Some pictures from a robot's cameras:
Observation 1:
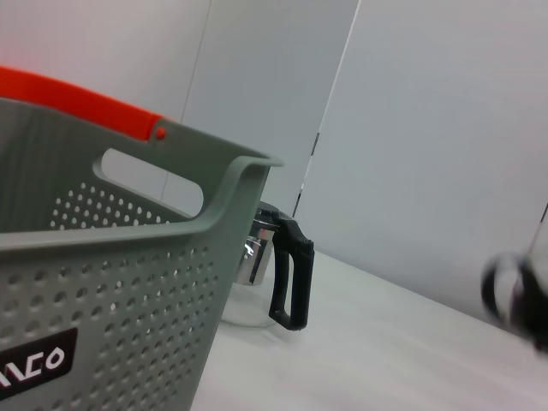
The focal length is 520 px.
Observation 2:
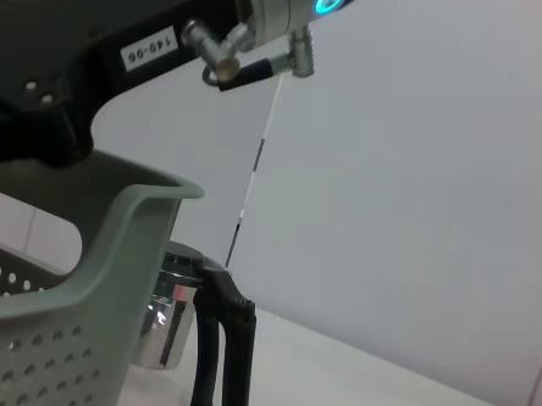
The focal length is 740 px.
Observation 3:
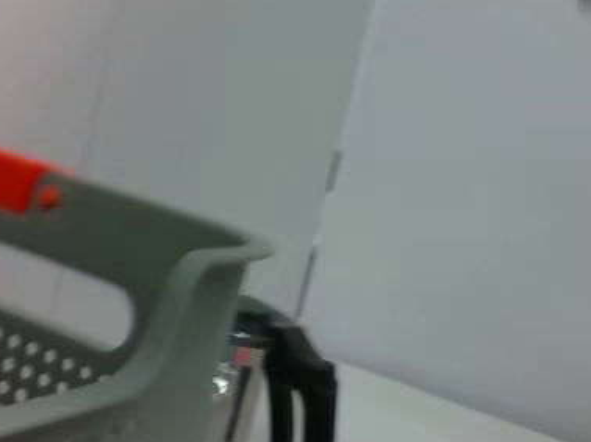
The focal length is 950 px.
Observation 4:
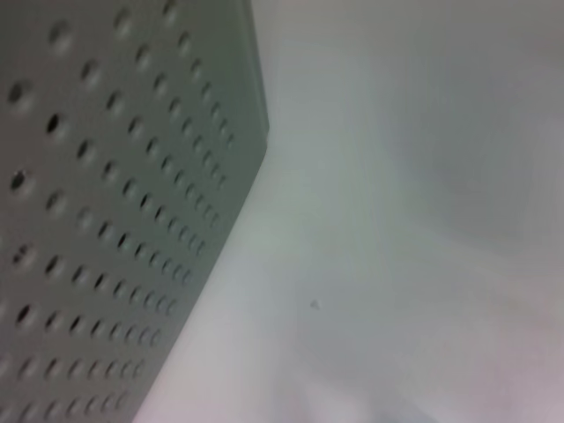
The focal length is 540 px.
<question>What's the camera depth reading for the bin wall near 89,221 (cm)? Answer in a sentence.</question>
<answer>The camera sees the bin wall near 89,221 at a depth of 10.2 centimeters.</answer>
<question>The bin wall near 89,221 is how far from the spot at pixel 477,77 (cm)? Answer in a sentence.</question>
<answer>The distance of the spot at pixel 477,77 from the bin wall near 89,221 is about 18.0 centimeters.</answer>
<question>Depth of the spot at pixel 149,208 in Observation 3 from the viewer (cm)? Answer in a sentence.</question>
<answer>From the lens, the spot at pixel 149,208 in Observation 3 is about 37.3 centimeters away.</answer>
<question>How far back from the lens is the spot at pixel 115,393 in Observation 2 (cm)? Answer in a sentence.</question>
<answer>The depth of the spot at pixel 115,393 in Observation 2 is 29.4 centimeters.</answer>
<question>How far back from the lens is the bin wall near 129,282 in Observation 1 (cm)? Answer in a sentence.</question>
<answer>The bin wall near 129,282 in Observation 1 appears at a camera distance of 23.3 centimeters.</answer>
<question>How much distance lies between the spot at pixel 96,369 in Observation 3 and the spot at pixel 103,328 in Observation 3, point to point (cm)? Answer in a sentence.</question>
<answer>From the spot at pixel 96,369 in Observation 3 to the spot at pixel 103,328 in Observation 3 it is 30.7 centimeters.</answer>
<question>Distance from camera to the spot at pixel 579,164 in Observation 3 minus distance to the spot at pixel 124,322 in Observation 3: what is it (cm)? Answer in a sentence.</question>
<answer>The camera's distance to the spot at pixel 579,164 in Observation 3 is greater than its distance to the spot at pixel 124,322 in Observation 3 by 16.5 centimeters.</answer>
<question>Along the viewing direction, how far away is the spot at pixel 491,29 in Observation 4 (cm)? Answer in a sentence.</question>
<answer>Relative to the camera, the spot at pixel 491,29 in Observation 4 sits at a depth of 22.9 centimeters.</answer>
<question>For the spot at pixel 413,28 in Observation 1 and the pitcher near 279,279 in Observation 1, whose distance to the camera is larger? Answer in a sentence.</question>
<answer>Depth comparison of the spot at pixel 413,28 in Observation 1 and the pitcher near 279,279 in Observation 1: the farther is the spot at pixel 413,28 in Observation 1.</answer>
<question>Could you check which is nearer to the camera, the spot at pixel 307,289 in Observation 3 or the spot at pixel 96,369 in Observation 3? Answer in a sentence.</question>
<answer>In the comparison between the spot at pixel 307,289 in Observation 3 and the spot at pixel 96,369 in Observation 3, the closer to the camera is the spot at pixel 96,369 in Observation 3.</answer>
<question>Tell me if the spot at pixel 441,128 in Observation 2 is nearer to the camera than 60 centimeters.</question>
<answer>no</answer>
